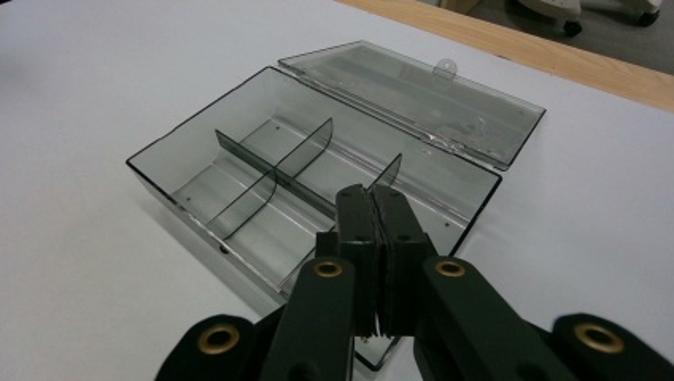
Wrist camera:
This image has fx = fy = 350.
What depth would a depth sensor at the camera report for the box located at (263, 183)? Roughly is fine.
9 inches
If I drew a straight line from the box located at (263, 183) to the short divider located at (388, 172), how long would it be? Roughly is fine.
3 inches
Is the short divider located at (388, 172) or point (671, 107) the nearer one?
the short divider located at (388, 172)
